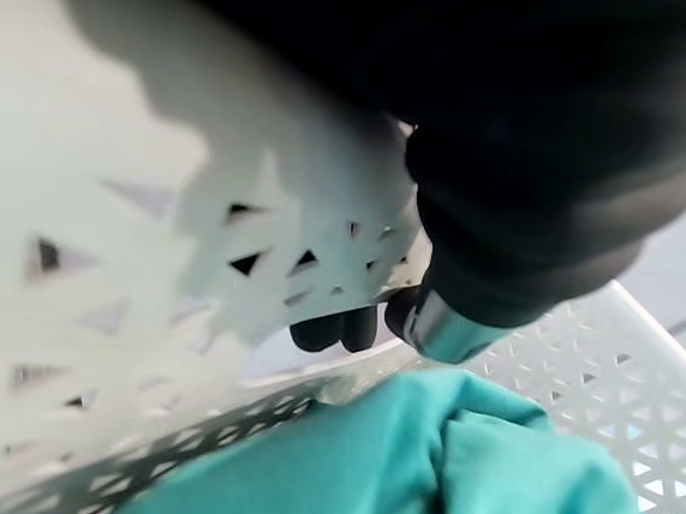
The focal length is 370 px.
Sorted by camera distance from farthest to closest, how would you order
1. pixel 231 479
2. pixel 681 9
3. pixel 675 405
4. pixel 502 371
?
1. pixel 502 371
2. pixel 675 405
3. pixel 231 479
4. pixel 681 9

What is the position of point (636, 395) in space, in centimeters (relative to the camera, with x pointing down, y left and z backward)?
(6.8, -14.4, -18.2)

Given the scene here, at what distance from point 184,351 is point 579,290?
0.255 ft

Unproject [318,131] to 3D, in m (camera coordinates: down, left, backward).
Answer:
(-0.021, 0.004, -0.065)

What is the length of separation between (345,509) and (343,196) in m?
0.076

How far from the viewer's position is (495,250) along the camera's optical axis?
0.221 feet

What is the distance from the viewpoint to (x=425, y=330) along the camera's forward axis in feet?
0.342

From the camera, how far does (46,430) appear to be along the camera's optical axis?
2.50 inches

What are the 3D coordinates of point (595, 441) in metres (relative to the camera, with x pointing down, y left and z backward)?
(0.094, -0.128, -0.186)

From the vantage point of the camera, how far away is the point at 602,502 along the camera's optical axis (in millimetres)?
112

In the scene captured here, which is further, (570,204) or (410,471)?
(410,471)

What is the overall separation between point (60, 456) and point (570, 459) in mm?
139

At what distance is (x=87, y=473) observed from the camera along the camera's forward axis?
80 mm

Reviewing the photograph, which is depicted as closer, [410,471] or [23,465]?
[23,465]

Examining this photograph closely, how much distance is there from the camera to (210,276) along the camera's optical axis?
0.068 metres

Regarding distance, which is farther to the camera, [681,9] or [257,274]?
[257,274]

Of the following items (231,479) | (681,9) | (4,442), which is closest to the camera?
(681,9)

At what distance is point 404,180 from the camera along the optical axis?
3.40 inches

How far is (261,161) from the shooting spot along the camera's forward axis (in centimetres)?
6.1

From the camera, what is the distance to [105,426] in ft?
0.237

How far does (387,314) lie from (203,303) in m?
0.067
